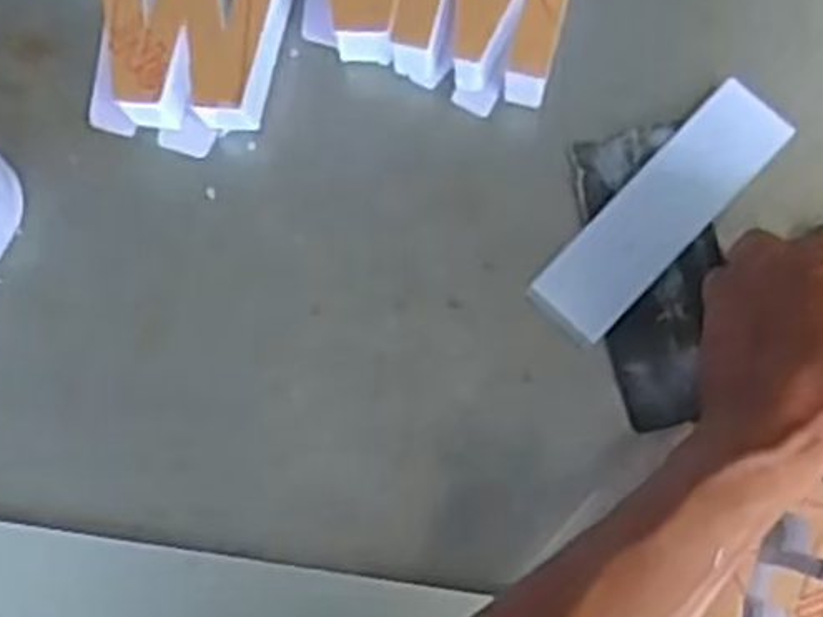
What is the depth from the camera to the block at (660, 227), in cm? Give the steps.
Edges: (764, 102), (556, 320)
Actual size across the line of sight ≈ 13.6 cm
Size in pixels = sqrt((764 - 556)^2 + (320 - 102)^2) = 301 px
Focal length ≈ 1240 px
Depth = focal length * actual size / size in pixels = 1240 * 13.6 / 301 = 56.0 cm
